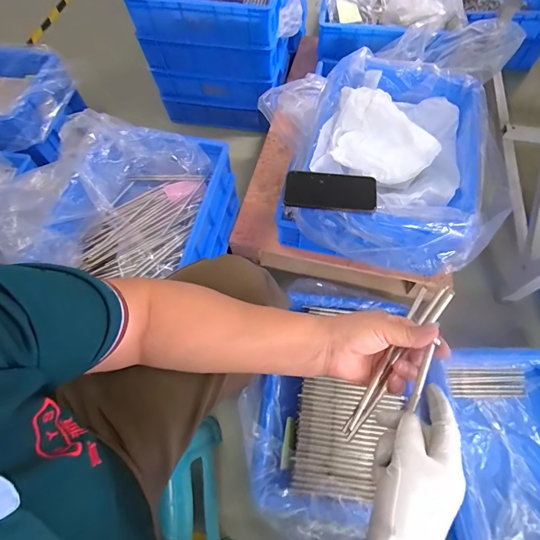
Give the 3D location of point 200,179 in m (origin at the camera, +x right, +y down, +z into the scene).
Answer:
(-0.165, -0.221, 0.818)

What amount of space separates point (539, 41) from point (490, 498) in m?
1.44

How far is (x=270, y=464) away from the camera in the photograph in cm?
67.9

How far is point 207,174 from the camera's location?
0.81m

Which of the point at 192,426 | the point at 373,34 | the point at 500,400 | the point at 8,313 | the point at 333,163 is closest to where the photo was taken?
the point at 8,313

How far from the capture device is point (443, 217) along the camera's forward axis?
0.56m

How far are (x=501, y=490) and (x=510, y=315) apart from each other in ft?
1.25

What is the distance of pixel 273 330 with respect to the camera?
358 mm

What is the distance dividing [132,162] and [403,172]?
572 mm

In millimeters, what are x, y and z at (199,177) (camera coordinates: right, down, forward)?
(-166, -226, 814)

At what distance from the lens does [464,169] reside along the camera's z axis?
624mm

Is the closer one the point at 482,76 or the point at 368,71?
the point at 368,71

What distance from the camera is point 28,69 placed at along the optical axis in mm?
1144

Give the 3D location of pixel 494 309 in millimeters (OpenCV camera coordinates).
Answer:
(585, 99, 864)

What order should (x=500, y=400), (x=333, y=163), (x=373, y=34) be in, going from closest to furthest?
1. (x=333, y=163)
2. (x=500, y=400)
3. (x=373, y=34)

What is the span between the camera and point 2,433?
0.20 meters

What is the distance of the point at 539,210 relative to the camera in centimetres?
75.3

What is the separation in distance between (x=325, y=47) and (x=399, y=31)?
0.682 feet

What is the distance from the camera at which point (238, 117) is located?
1122mm

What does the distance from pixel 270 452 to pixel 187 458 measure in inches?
5.98

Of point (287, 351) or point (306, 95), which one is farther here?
point (306, 95)

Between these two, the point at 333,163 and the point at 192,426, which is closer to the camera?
the point at 192,426

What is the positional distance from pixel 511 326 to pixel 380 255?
1.586 ft
